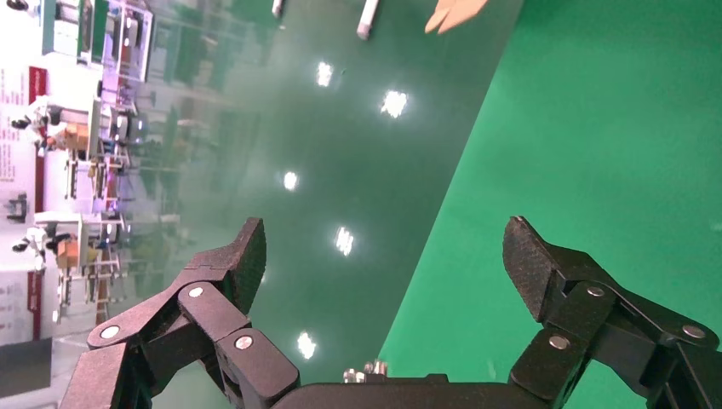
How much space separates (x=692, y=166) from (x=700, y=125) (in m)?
0.026

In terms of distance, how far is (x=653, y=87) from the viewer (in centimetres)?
25.0

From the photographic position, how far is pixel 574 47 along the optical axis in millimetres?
288

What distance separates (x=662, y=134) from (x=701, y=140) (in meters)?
0.020

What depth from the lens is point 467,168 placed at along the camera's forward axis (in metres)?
0.359

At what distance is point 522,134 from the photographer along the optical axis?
31.9 centimetres

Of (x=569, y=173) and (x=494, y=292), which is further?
(x=494, y=292)

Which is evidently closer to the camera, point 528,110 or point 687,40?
point 687,40

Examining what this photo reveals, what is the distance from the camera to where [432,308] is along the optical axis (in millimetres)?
389

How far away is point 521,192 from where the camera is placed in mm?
319

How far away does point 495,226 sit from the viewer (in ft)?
1.101

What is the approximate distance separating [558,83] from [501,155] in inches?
2.83

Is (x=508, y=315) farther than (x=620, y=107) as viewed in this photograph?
Yes

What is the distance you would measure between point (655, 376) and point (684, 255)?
0.196 metres

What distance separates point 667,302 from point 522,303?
100 mm

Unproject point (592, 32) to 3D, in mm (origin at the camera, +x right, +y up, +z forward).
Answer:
(175, 134, 279)

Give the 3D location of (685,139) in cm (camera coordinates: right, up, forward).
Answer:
(20.9, 4.5, 23.7)

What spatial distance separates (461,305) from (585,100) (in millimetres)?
208

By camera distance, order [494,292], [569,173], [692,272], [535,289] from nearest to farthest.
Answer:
[535,289], [692,272], [569,173], [494,292]

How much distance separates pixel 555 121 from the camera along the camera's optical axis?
0.298m

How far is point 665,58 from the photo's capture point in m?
0.246

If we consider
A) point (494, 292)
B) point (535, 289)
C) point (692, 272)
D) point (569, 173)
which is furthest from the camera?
point (494, 292)

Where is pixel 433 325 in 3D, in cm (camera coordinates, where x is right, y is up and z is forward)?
(7.5, -12.1, 38.7)
